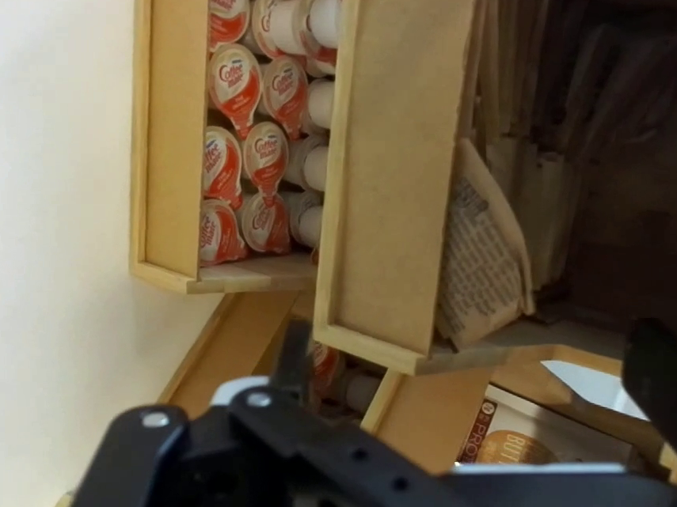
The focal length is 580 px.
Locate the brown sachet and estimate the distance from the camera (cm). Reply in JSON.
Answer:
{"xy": [483, 249], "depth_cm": 20.3}

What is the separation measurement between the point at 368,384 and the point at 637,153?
22.3 cm

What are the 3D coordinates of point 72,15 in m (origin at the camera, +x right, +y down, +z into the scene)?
(-0.118, -0.106, 0.265)

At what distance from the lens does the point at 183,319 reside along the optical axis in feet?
1.146

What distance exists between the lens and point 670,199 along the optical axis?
0.929ft

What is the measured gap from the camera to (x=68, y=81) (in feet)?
0.884

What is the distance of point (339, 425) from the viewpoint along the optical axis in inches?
3.89

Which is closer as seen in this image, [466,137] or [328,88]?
[466,137]

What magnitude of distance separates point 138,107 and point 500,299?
200mm

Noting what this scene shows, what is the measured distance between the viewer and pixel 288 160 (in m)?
0.344

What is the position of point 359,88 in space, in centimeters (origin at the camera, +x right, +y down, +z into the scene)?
(0.8, -6.0, 21.2)

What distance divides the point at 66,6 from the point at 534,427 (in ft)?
1.038

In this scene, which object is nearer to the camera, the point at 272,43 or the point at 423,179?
the point at 423,179

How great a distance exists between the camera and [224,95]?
0.975ft

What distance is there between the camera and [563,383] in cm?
30.6

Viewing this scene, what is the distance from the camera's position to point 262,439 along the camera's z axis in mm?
103

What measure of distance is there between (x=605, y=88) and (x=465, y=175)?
0.367 ft

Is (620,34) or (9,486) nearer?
(620,34)
